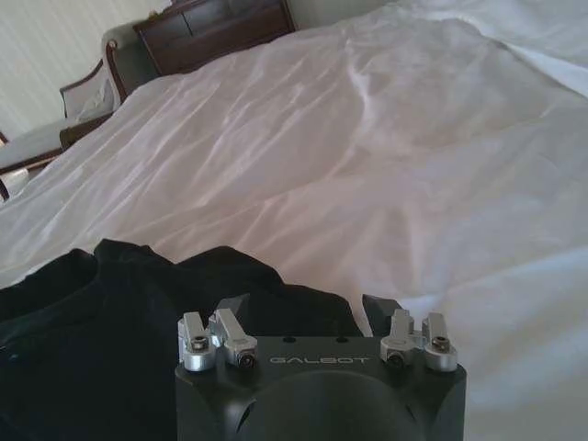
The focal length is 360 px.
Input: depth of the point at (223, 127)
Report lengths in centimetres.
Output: Approx. 71.1 centimetres
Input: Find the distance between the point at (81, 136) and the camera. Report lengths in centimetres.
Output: Approx. 165.7 centimetres
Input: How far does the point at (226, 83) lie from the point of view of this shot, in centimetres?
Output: Approx. 103.0 centimetres
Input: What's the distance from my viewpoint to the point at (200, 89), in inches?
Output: Approx. 41.8 inches
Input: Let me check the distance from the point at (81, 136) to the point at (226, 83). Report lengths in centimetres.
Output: Approx. 100.6 centimetres
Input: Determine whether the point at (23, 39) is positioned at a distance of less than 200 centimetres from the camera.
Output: No
